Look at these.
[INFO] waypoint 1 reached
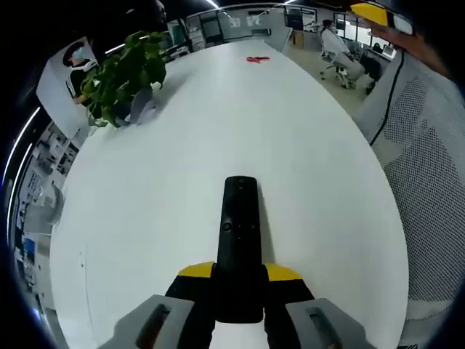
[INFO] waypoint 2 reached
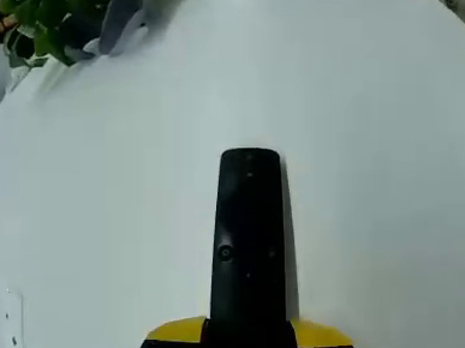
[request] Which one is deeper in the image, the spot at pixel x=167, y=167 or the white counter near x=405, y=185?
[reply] spot at pixel x=167, y=167
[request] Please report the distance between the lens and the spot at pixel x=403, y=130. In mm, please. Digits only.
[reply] 148
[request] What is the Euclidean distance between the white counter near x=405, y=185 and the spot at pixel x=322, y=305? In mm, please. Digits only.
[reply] 90
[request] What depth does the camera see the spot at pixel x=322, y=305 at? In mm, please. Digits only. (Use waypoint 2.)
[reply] 122
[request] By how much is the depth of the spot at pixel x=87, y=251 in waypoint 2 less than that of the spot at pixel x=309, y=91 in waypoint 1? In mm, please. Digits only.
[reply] 87
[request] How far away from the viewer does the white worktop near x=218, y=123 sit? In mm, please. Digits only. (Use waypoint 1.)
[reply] 252
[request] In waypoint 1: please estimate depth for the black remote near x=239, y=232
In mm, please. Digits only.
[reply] 119
